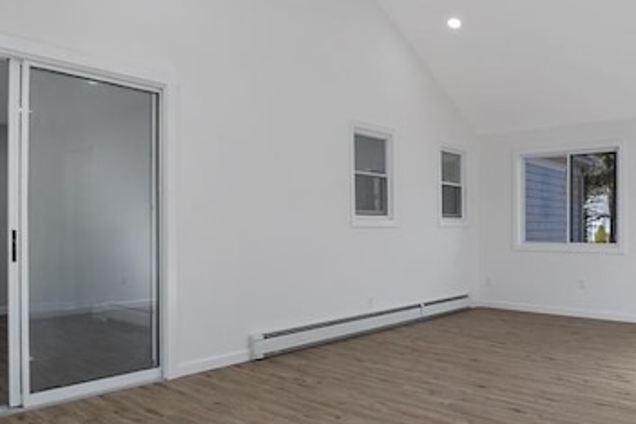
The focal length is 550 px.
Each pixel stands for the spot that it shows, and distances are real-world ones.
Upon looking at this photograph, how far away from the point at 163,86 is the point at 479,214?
5.27 meters

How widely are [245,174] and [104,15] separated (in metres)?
1.64

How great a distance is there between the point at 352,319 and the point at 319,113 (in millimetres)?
2173

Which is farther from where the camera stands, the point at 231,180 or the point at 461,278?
the point at 461,278

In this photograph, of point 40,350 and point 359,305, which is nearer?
point 40,350

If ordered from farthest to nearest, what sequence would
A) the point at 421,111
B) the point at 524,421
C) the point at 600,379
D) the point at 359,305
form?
the point at 421,111 > the point at 359,305 > the point at 600,379 > the point at 524,421

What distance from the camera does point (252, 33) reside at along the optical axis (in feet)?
16.4

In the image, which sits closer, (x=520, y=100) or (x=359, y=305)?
(x=359, y=305)

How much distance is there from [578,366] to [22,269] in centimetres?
427

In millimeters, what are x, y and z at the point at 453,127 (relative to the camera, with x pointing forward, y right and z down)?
(7653, 1899, -1169)

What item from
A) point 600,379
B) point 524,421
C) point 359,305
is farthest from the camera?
point 359,305

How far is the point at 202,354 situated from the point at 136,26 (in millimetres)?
2571

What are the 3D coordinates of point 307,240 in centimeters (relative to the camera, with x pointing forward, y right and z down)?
(539, -10, 28)

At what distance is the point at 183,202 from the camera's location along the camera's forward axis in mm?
4358

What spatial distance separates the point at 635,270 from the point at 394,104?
356 cm

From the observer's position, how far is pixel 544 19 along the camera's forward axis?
5870mm

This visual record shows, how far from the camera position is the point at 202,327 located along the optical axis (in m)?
4.46

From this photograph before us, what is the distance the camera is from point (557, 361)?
15.5 ft

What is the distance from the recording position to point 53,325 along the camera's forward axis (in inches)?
147

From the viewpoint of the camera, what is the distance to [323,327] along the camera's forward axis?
215 inches

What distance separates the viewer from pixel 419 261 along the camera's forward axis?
272 inches

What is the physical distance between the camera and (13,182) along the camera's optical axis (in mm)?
3507

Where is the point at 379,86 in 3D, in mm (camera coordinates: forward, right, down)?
(6454, 726, -1467)
